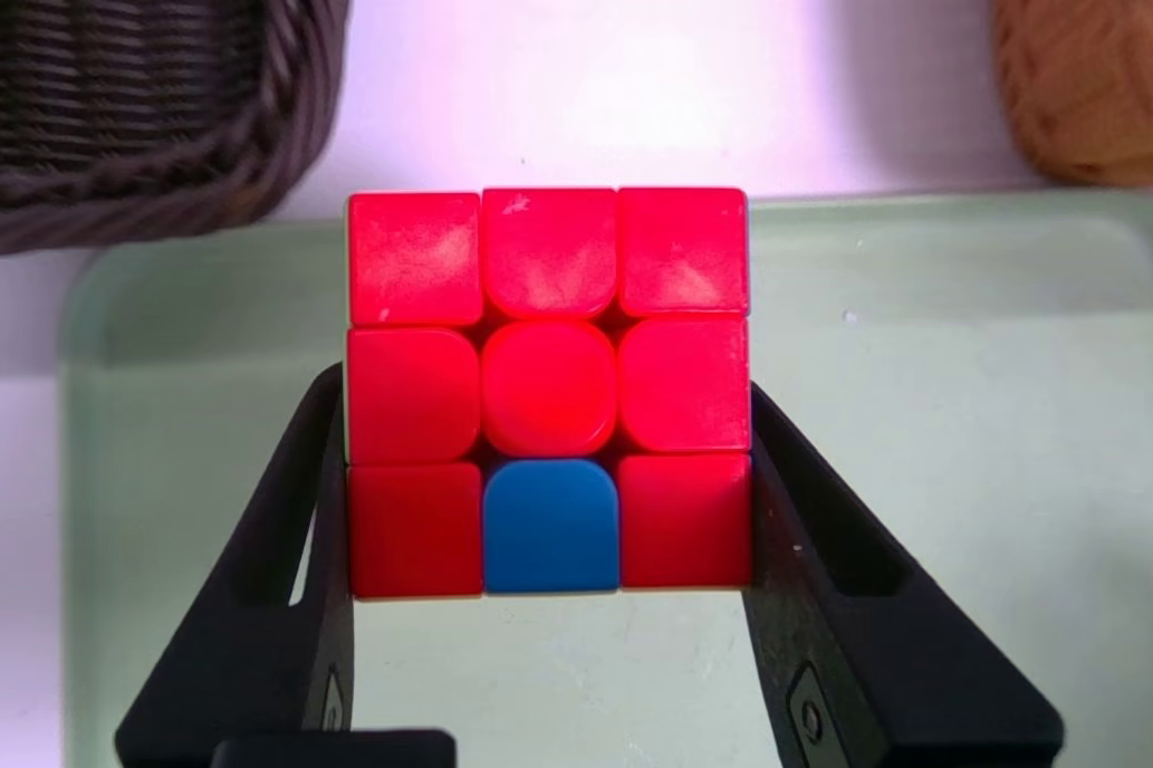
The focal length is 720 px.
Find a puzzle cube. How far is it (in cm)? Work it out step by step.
Location: (547, 389)
Edge pixels: (545, 189), (551, 591)
Apparent size = √((551 − 545)² + (591 − 189)²) = 402 px
Actual size ≈ 5.9 cm
Depth = focal length × actual size ÷ apparent size = 720 × 5.9 ÷ 402 = 10.6 cm
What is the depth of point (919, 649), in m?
0.076
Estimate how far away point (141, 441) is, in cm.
23.4
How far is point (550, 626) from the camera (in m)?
0.234
